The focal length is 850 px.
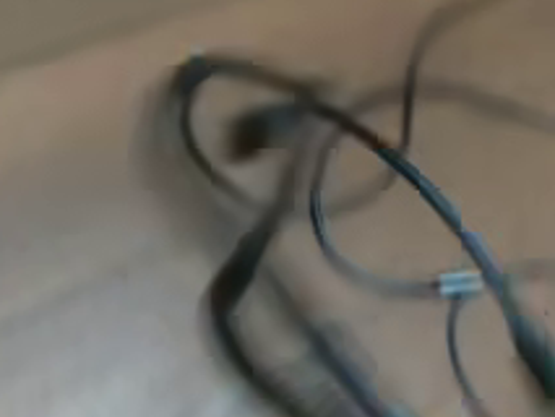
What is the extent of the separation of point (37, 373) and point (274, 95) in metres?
0.243

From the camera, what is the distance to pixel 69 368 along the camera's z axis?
0.454m

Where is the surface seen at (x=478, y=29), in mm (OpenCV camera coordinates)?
(153, -136, 643)

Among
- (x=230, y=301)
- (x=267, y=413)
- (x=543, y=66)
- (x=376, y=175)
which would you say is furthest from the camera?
(x=543, y=66)

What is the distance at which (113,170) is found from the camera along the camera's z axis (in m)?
0.526

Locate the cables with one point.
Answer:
(504, 264)

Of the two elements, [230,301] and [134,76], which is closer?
[230,301]

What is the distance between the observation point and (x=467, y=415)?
47.5cm

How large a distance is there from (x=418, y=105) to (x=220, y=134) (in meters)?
0.143

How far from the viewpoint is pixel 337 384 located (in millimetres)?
473

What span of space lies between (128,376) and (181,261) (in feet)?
0.249

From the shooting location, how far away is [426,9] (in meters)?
0.647

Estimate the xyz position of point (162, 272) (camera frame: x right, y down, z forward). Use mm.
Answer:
(-66, 37, 493)

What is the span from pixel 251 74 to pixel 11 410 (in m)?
0.272

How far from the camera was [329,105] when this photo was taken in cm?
57.9

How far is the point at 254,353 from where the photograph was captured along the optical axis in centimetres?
47.6

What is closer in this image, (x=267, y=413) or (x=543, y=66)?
(x=267, y=413)

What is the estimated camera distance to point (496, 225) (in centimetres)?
54.8
